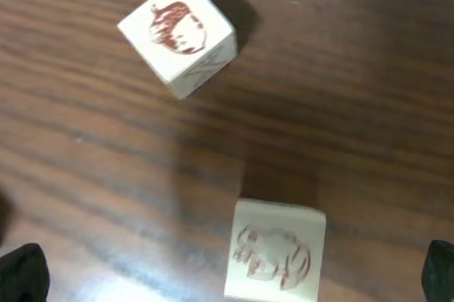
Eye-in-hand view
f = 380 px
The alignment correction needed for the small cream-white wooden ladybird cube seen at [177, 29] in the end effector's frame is 2 centimetres to the left and 5 centimetres up.
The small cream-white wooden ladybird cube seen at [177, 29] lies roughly 8 centimetres from the fingertips.
